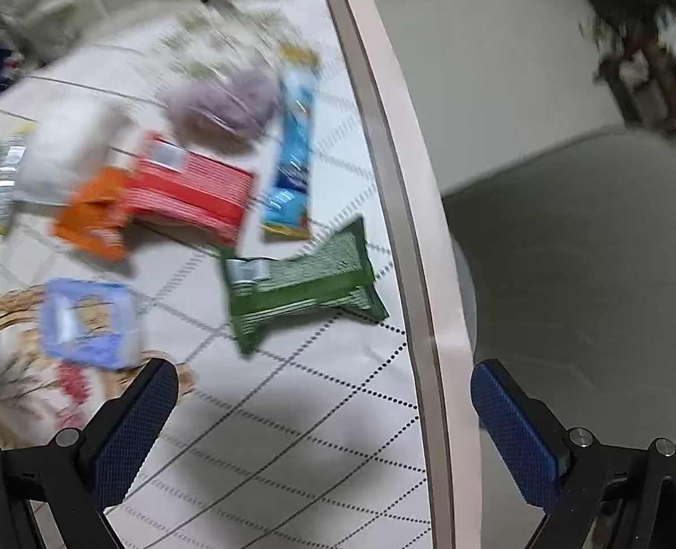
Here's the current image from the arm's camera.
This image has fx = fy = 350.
In this picture, how far from the camera is the green packet @ <301, 282>? 21.0 centimeters
Quick one: the point at <203, 16> or the point at <111, 337>, which is farther out from the camera? The point at <203, 16>
Distance of the orange packet @ <97, 217> from the lens? 20.1 centimeters
The red packet @ <190, 194> is how far from the camera? 20.8 centimeters
Could you work out the distance between the grey chair @ <583, 273> and the point at <203, 16>? 42.2 centimeters
I need to know: is the grey chair @ <583, 273> nearer the camera than the blue packet @ <293, 143> is? (Y/N) N
How far is the point at <414, 28> from me, looking through this camera? 105.6 centimeters
Say the depth of the point at <332, 184>. 22.0 centimeters
